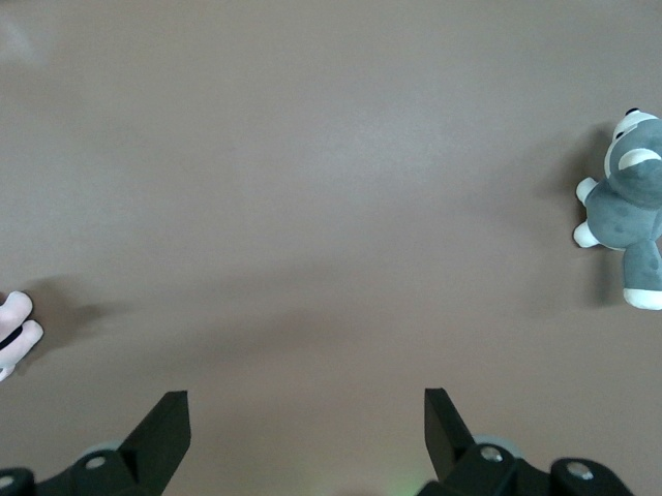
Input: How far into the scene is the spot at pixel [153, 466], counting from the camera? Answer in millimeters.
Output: Around 120 mm.
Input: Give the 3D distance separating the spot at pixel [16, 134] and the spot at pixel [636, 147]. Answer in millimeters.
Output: About 901 mm apart.
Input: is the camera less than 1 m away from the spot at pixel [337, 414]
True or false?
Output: True.
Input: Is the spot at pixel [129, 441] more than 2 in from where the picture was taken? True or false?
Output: True.
